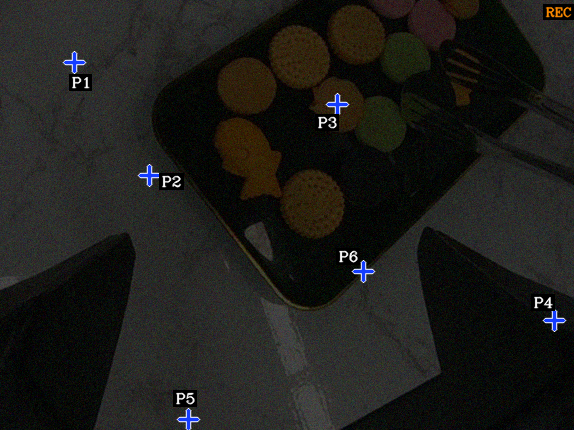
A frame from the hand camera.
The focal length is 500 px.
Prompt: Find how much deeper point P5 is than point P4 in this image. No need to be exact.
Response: 24 centimeters.

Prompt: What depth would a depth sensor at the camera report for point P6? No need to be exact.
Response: 35 centimeters.

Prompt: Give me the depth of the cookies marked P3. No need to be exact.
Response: 36 centimeters.

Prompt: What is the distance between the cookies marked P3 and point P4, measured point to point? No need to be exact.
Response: 30 centimeters.

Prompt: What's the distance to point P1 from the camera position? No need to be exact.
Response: 32 centimeters.

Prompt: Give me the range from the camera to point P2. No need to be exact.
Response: 33 centimeters.

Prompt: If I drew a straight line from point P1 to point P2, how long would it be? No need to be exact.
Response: 9 centimeters.

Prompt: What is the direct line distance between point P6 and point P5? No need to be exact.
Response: 15 centimeters.

